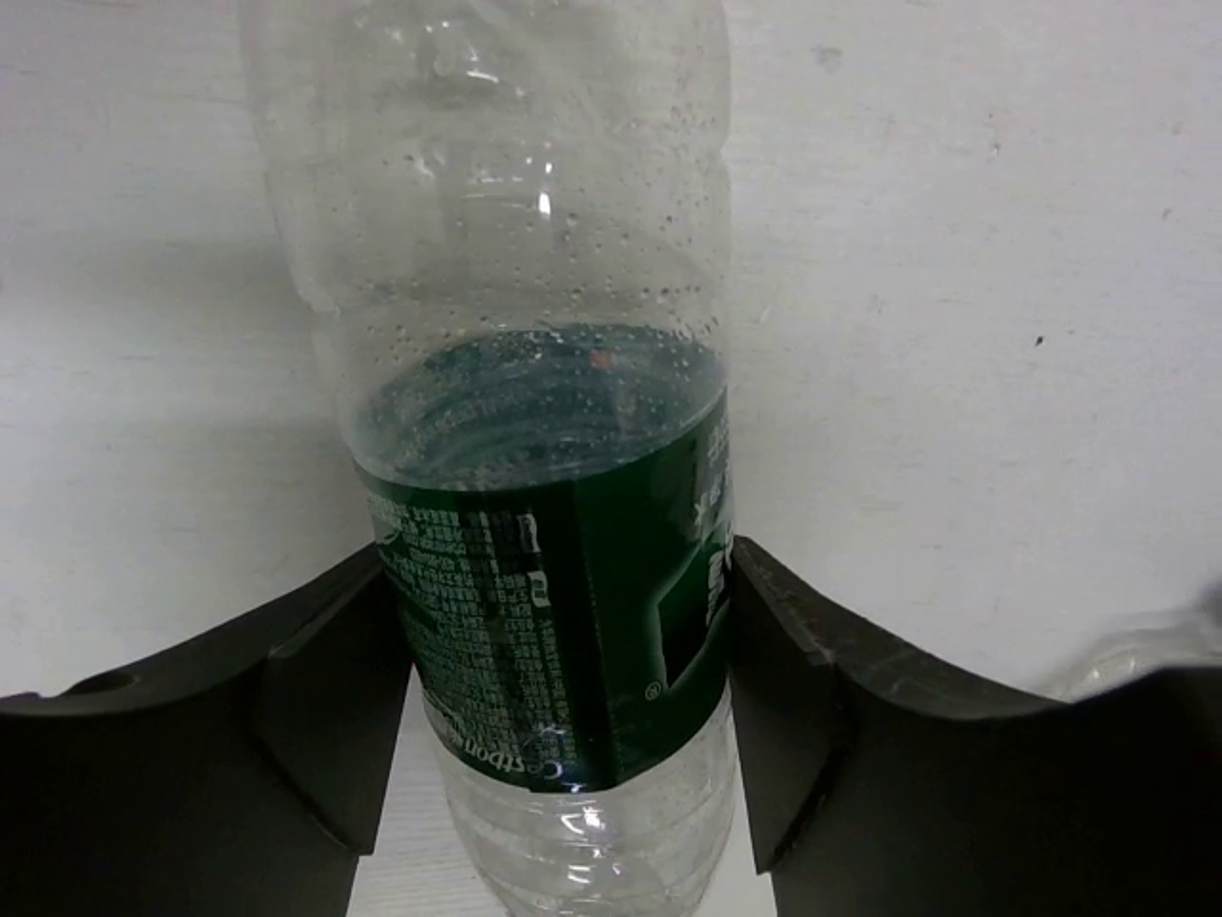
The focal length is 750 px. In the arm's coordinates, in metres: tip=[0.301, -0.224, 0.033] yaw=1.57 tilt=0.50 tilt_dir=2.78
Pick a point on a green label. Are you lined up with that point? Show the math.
Green label: pixel (566, 602)
Going straight down, the gripper lands at: (569, 550)
Offset right in the image ≈ -0.007 m
Offset up in the image ≈ 0.015 m (measured parallel to the ground, though from here the point appears below the landing spot)
Image right, in the arm's axes = (cos(yaw), sin(yaw)) = (cos(1.57), sin(1.57)) = (0.001, 1.000)
Image up, in the arm's axes = (-sin(yaw), cos(yaw)) = (-1.000, 0.001)
Move = offset right · image right + offset up · image up = -0.007 · (0.001, 1.000) + 0.015 · (-1.000, 0.001) = (-0.015, -0.007) m
Goal = tip + move = (0.301, -0.224) + (-0.015, -0.007) = (0.286, -0.231) m
Distance to move = √((-0.015)² + (-0.007)²) = 0.017 m
Lined up (within 0.02 m)? 0.017 < 0.02, so yes
